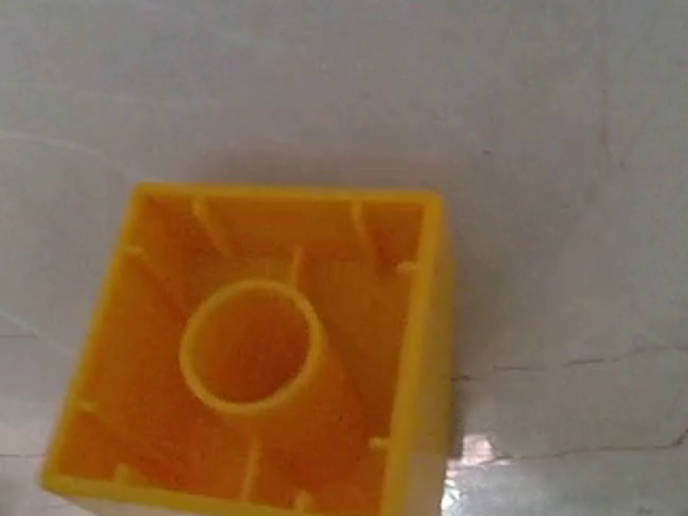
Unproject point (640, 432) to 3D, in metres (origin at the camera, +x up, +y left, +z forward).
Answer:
(-0.018, -0.031, 0.088)

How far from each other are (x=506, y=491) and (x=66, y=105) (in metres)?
0.066

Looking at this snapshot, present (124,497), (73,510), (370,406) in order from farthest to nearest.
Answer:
(73,510) → (370,406) → (124,497)

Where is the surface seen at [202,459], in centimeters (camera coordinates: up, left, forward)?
(-2.1, 1.5, 8.7)

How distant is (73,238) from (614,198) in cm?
6.1

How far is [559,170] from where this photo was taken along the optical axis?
0.268ft

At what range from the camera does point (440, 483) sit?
8.7 cm

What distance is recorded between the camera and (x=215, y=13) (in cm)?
8.5

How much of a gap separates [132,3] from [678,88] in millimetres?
54

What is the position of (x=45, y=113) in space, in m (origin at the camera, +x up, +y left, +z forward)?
(0.017, 0.034, 0.094)

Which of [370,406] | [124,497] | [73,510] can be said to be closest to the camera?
[124,497]

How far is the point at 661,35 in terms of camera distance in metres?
0.076

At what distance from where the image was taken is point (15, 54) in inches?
3.63

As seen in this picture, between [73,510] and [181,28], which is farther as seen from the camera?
[73,510]

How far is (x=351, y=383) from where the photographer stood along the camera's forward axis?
8.8 cm

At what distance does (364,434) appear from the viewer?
8.8 centimetres

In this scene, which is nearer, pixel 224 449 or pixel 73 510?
pixel 224 449

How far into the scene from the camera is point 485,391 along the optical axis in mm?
91

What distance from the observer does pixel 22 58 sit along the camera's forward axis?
0.302ft

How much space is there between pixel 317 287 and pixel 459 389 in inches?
0.76

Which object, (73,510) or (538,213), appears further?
(73,510)

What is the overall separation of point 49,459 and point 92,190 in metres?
0.035
